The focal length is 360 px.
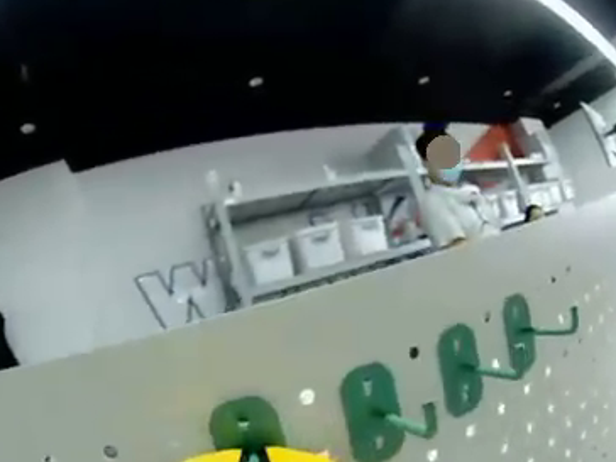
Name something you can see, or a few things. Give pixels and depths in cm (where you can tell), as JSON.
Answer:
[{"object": "white pegboard", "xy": [547, 425]}, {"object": "green hook", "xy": [244, 427], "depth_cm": 11.1}]

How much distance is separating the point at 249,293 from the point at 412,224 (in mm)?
1548

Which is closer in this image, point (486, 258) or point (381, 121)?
point (486, 258)

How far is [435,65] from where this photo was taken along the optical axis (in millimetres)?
2836

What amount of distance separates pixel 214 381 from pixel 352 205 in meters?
3.02

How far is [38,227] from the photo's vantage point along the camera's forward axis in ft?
6.78

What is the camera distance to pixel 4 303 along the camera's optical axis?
1779 millimetres

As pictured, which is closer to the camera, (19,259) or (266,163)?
(19,259)

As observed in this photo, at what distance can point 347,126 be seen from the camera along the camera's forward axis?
133.15 inches

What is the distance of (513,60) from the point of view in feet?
9.85

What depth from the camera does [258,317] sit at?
0.12 metres

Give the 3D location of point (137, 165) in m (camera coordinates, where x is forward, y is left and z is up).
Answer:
(2.619, 1.331, 0.564)

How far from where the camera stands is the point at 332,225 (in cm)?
222.8

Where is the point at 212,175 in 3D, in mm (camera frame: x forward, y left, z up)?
(2120, 571, 348)

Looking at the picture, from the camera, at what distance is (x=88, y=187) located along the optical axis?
2424 millimetres

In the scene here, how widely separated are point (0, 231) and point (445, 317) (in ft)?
9.52

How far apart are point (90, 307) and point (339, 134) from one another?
260.3cm

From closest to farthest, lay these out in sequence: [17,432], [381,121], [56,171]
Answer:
[17,432] → [56,171] → [381,121]
